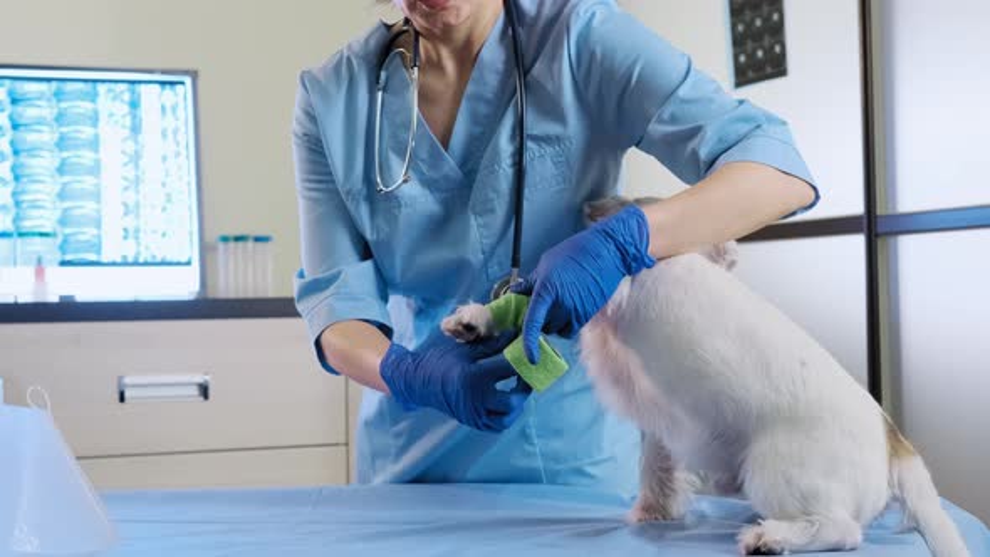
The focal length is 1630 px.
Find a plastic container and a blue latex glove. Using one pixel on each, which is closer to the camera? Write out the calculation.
Plastic container: pixel (224, 265), depth ≈ 301.4 cm
Blue latex glove: pixel (583, 275), depth ≈ 157.9 cm
Depths: 157.9 < 301.4
Closer: blue latex glove
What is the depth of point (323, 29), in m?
3.18
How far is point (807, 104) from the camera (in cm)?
258.2
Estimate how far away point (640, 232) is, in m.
1.61
